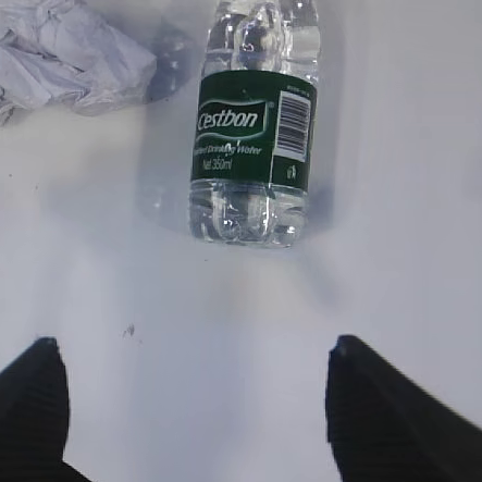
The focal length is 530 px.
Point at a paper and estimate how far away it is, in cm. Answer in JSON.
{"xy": [41, 53], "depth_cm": 29.7}
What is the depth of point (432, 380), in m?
0.295
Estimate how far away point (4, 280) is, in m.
0.331
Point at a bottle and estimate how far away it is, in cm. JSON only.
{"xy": [257, 100], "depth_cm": 25.7}
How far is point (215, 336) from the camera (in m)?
0.312
